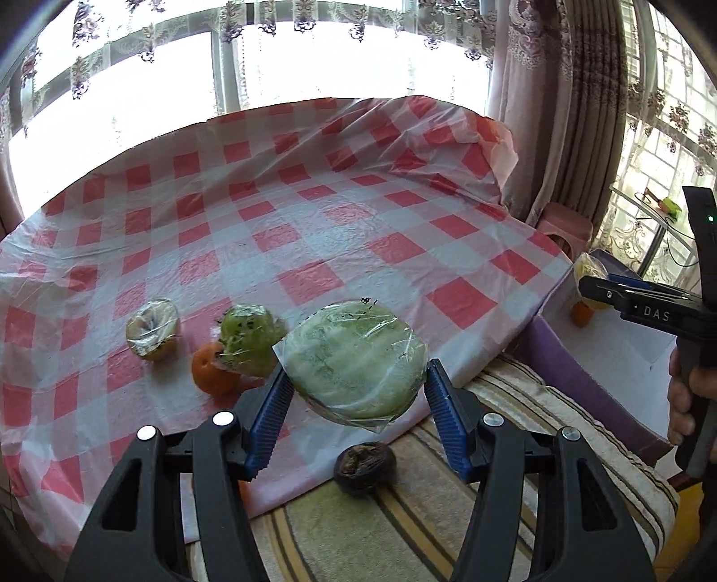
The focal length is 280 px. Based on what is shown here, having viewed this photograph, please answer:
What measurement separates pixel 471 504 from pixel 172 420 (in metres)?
0.224

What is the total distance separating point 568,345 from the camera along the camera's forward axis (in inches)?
12.68

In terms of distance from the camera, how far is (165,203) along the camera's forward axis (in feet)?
1.370

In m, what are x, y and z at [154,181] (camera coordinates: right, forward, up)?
(-0.423, 0.415, 0.239)

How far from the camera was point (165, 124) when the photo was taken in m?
0.445

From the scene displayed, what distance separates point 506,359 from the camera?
242 mm

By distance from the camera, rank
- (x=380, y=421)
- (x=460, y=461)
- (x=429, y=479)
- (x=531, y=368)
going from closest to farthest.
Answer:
(x=460, y=461) < (x=380, y=421) < (x=429, y=479) < (x=531, y=368)

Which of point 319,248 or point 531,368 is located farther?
point 319,248

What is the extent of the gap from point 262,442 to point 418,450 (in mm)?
125

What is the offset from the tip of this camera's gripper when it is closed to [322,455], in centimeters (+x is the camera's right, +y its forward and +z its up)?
(-2.5, 3.2, -7.1)

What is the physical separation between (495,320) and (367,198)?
0.297m

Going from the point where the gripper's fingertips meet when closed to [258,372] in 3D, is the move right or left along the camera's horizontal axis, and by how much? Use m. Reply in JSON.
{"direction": "left", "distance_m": 0.072}

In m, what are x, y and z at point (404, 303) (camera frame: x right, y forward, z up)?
(0.043, 0.265, -0.006)

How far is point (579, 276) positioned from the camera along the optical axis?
192mm

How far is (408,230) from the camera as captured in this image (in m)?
0.368

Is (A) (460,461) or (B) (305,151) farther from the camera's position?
(B) (305,151)

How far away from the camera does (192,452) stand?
0.202 feet

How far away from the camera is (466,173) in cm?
43.6

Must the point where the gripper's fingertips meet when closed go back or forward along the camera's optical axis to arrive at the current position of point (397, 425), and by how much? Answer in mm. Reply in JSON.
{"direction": "forward", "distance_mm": 49}

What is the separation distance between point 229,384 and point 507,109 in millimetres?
1232

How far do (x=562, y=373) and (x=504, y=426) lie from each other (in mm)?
215

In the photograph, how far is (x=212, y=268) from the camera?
312 mm

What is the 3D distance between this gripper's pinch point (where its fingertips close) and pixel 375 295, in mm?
150

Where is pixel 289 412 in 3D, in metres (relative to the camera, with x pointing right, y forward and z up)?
(-0.052, 0.187, -0.085)

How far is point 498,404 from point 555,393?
7.0cm

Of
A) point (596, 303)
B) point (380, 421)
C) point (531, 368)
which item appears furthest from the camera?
point (531, 368)

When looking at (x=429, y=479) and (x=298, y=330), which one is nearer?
(x=298, y=330)
